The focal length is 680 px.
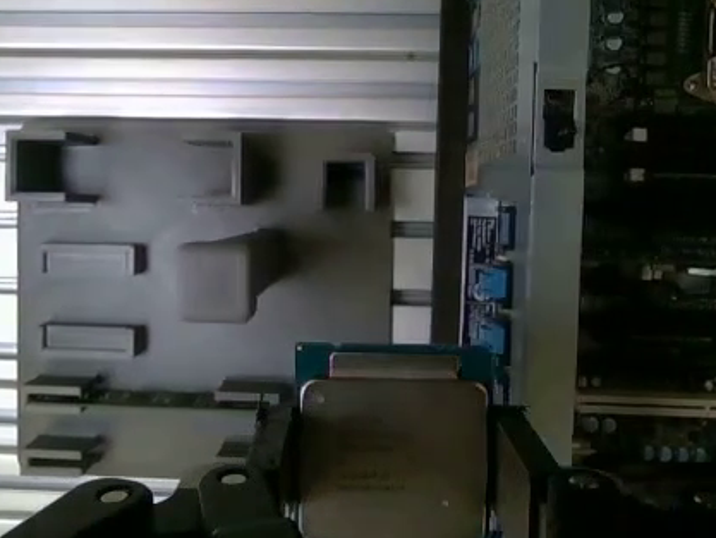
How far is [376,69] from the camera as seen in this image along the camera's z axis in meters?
0.381

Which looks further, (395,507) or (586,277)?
(586,277)

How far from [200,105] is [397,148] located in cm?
11.7

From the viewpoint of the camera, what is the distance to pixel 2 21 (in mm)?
385

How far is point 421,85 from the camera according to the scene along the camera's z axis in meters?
0.381

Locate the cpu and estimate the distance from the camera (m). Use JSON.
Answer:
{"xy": [390, 464], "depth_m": 0.158}

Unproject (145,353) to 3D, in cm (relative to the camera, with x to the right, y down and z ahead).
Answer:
(-12.4, 4.9, 39.5)

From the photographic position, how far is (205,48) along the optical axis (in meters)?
0.383

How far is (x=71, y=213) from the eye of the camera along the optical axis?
38.7cm

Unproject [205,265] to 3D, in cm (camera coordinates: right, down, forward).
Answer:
(-5.6, -0.1, 25.0)

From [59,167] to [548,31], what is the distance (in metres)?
0.292

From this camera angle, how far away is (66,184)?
1.267ft

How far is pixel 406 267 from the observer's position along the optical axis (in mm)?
392

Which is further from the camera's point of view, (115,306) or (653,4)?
(115,306)

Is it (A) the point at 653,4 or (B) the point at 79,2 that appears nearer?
(A) the point at 653,4

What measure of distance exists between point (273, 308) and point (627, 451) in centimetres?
20.8

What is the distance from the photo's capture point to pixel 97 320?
392mm

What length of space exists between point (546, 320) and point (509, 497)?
3.46 inches
